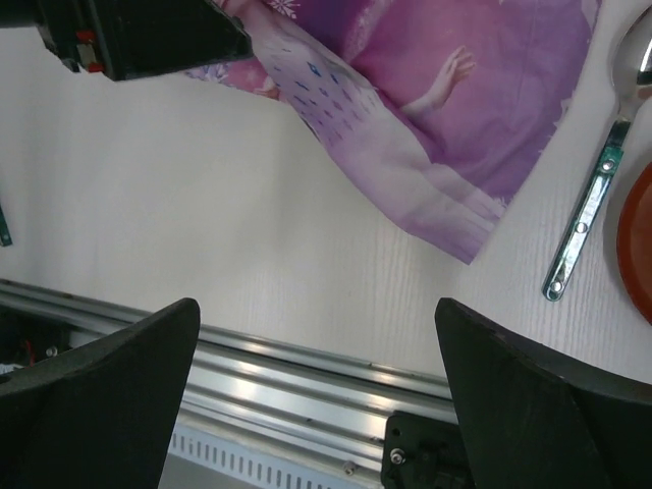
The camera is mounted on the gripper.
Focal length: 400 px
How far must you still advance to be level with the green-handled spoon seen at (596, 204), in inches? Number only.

4.8

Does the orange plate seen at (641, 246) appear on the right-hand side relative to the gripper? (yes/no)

yes

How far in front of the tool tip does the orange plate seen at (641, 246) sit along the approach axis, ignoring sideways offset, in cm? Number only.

9.5

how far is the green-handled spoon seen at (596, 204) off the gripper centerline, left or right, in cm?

right 19.6

